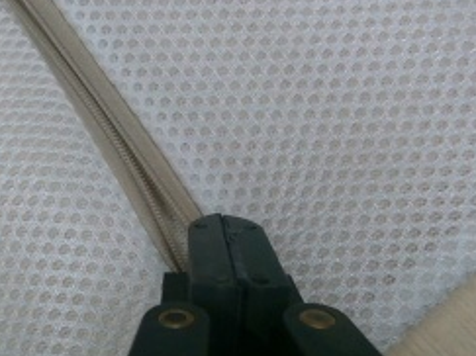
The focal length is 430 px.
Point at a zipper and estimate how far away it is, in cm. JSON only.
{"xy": [95, 100], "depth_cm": 12.2}
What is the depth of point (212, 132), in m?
0.118
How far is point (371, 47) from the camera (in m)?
0.115
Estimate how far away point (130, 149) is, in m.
0.119
